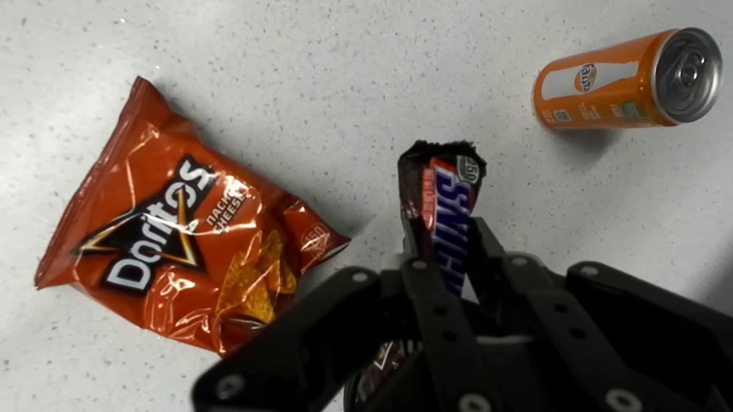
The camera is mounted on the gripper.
The real-world distance between the bar near [444, 199] and the surface at [231, 276] is approximately 13.6 cm.
The distance of the surface at [420, 52] from the surface at [436, 83] is about 2.4 cm.
The bar near [444, 199] appears at a camera distance of 16.1 cm.
The range from the camera to the surface at [420, 52] is 29.8 cm.
In camera coordinates, the surface at [436, 83] has a depth of 30.5 cm.
Looking through the camera, the surface at [585, 208] is about 36.3 cm away.
The range from the camera to the surface at [534, 235] is 35.0 cm.
